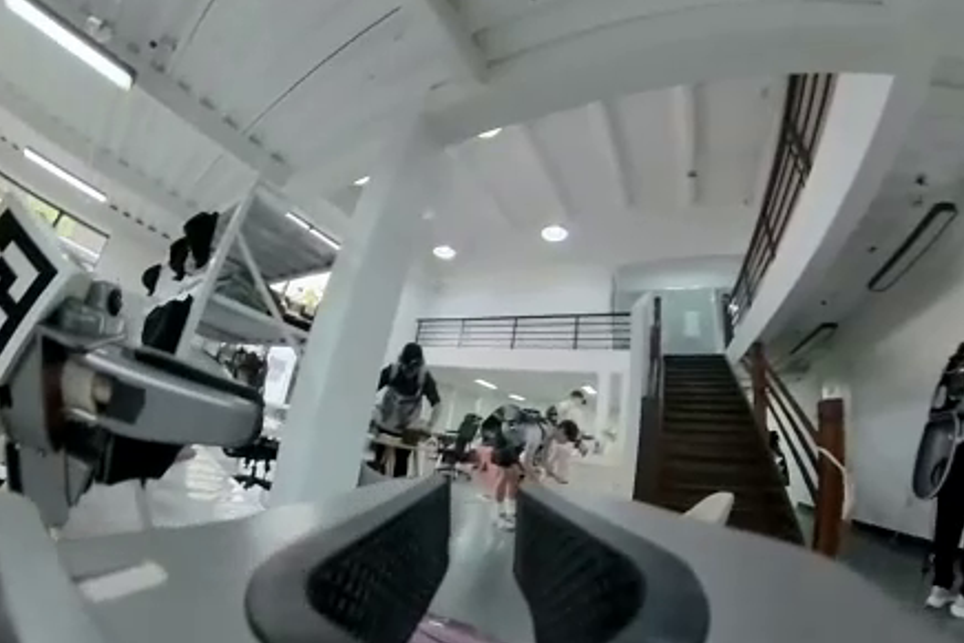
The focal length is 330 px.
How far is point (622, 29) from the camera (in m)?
1.136
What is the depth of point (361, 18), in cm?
125.7
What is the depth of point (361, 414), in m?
1.215
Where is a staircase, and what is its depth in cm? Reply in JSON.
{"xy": [715, 420], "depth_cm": 341.3}
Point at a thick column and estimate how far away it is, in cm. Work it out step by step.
Pixel: (357, 336)
Edge pixels: (316, 320), (388, 340)
Size in the image = √((388 − 316)² + (340 − 320)²) = 75 px
Physical size ≈ 30.1 cm
Depth = focal length × physical size / size in the image = 330 × 30.1 / 75 = 132.4 cm
